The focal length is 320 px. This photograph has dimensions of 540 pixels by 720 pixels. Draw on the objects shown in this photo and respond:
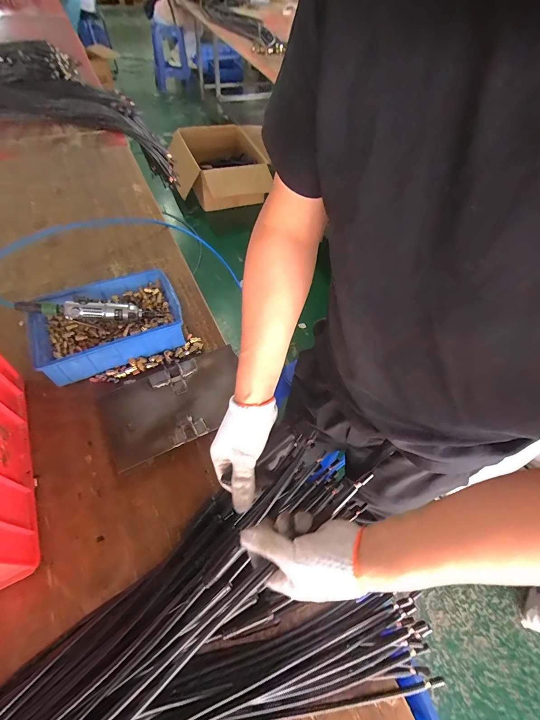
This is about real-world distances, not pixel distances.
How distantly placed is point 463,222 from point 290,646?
21.56 inches

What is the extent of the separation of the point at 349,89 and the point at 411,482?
21.27 inches

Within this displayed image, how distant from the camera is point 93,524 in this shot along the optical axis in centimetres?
53.6

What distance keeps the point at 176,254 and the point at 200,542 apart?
777mm

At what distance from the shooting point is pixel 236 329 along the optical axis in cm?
179.1

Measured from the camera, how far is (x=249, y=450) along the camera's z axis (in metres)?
0.431

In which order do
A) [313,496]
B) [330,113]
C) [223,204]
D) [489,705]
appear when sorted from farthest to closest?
[223,204] > [489,705] > [313,496] > [330,113]

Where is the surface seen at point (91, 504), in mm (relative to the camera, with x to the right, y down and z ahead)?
(-309, 251, 559)

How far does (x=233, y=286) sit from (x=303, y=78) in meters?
1.622

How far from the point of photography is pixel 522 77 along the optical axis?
0.166 metres

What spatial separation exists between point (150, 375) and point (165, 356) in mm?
56

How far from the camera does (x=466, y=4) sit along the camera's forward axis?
0.174 m

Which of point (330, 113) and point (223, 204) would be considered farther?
point (223, 204)

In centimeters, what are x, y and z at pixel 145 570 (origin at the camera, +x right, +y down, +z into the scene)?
(-19.3, 32.7, 50.0)

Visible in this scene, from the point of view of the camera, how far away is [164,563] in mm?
485

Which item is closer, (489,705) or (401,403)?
(401,403)

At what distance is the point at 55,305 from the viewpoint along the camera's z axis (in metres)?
0.681

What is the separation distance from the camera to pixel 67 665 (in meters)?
0.418

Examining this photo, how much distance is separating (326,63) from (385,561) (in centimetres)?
42.9

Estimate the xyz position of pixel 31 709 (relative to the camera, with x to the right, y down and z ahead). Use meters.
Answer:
(-0.290, 0.425, 0.392)

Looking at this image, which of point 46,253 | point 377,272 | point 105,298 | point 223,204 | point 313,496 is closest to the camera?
point 377,272

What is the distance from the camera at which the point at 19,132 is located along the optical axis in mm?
1366

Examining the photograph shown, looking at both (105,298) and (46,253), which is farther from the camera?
(46,253)
